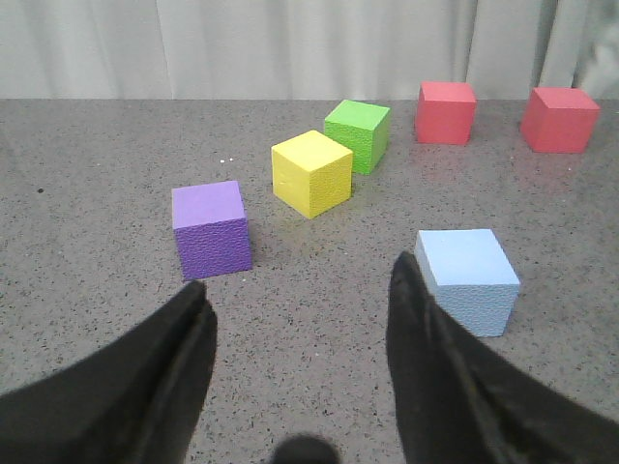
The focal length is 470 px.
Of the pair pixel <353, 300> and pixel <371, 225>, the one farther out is pixel <371, 225>.
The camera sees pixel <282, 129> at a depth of 0.650 m.
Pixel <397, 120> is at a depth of 0.669 m.
